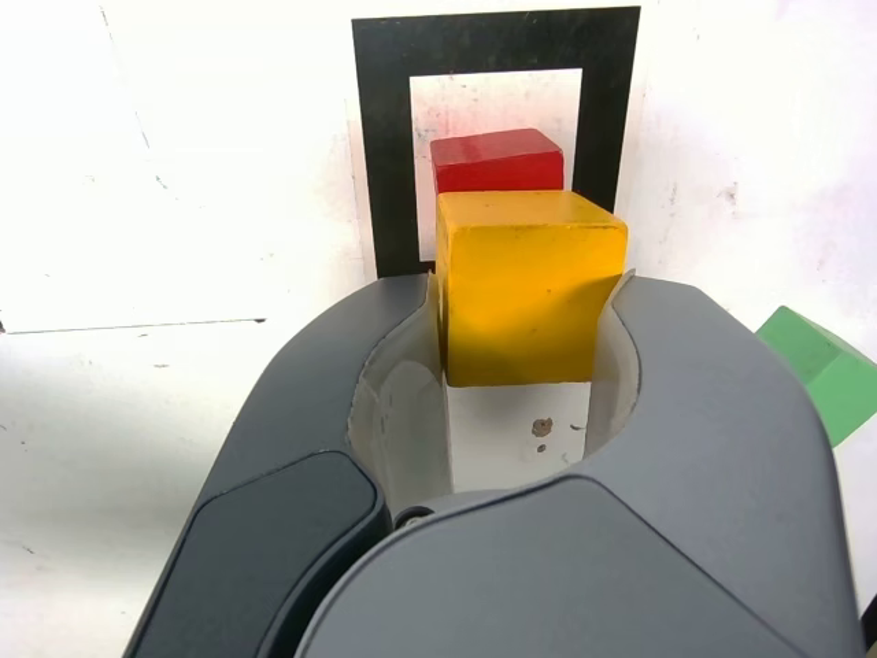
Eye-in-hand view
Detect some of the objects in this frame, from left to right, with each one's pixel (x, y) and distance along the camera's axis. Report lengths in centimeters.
- red block: [526, 159]; 16.3 cm
- green block: [840, 381]; 21.8 cm

